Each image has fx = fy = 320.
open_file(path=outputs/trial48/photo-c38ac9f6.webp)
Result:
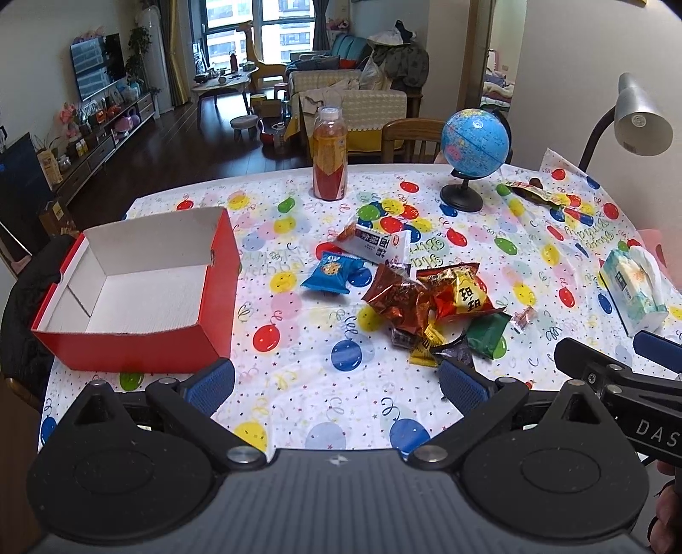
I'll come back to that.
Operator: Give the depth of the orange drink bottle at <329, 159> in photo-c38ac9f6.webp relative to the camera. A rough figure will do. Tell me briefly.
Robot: Maybe 559 mm.
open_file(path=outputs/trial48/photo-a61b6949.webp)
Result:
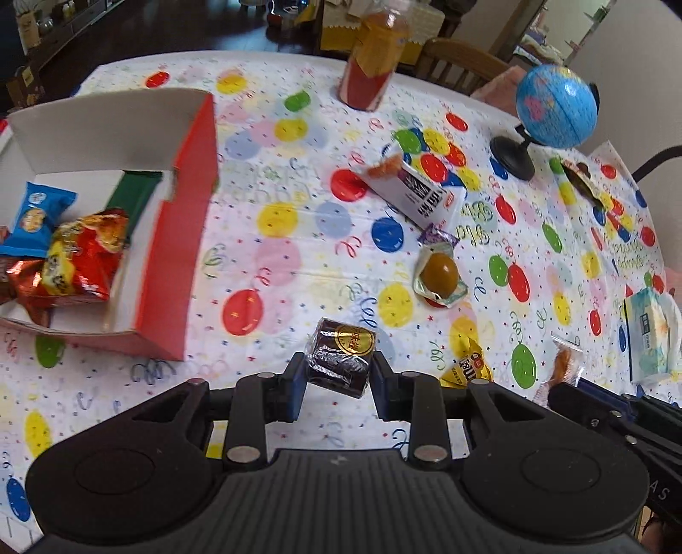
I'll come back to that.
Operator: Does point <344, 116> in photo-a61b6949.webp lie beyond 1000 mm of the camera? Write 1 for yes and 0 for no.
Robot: 0
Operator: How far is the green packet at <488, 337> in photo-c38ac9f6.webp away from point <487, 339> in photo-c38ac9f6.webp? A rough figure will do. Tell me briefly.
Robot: Just about 3 mm.
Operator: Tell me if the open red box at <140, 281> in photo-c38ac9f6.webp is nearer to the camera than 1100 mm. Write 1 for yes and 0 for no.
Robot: 1
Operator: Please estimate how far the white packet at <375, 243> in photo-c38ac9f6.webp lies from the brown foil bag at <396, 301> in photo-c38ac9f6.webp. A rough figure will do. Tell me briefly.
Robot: 128 mm
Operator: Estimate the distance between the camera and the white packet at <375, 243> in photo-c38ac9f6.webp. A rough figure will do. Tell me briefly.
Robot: Roughly 478 mm.
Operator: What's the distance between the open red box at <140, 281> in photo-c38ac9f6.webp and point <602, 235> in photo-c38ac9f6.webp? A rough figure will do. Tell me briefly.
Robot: Close to 963 mm.
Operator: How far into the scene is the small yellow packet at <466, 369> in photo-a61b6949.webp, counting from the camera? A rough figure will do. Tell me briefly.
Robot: 270 mm or so.
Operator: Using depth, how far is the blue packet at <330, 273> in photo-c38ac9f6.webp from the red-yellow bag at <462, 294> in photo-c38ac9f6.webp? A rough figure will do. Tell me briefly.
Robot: ~179 mm
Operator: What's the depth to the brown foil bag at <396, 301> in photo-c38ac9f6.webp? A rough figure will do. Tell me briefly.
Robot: Depth: 381 mm.
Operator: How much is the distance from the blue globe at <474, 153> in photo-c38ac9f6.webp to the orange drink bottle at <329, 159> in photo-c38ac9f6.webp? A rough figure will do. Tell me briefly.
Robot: About 267 mm, straight-line.
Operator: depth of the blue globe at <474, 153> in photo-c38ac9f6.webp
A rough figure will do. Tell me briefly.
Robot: The depth is 502 mm.
